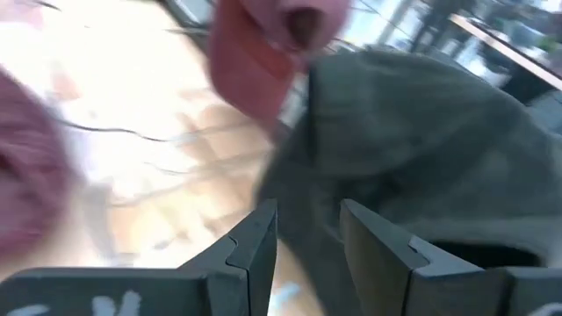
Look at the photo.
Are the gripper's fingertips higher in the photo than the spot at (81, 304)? Yes
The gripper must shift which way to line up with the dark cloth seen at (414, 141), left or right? Right
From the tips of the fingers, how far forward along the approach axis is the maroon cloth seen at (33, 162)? 105 mm
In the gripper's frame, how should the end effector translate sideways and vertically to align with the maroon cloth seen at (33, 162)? 201 mm left, then 22 mm down
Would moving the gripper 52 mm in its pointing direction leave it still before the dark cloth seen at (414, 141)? Yes
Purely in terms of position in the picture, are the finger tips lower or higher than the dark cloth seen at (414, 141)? Lower
